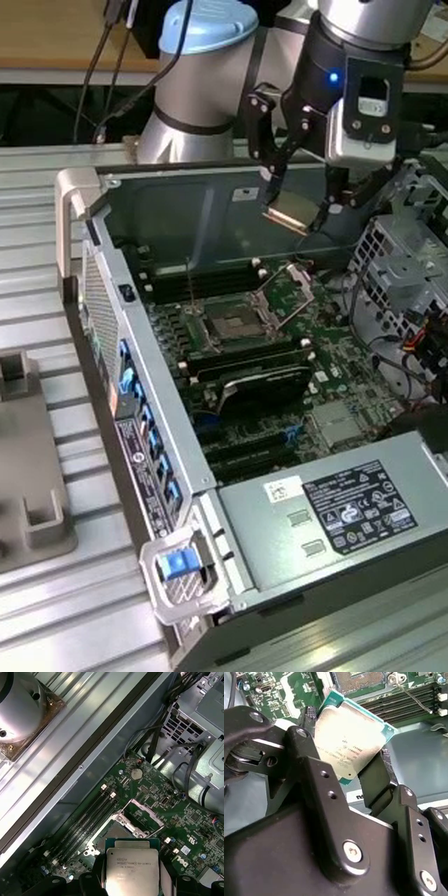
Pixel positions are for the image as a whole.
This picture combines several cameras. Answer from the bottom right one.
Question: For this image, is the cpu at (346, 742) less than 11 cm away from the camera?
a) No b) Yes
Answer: a)

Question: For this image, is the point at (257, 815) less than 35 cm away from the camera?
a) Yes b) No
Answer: a)

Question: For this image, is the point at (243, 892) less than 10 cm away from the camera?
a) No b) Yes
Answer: b)

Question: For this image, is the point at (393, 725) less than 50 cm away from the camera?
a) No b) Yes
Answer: b)

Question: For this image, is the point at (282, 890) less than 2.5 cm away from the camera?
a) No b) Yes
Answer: a)

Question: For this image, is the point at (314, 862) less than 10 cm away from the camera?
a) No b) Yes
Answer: b)

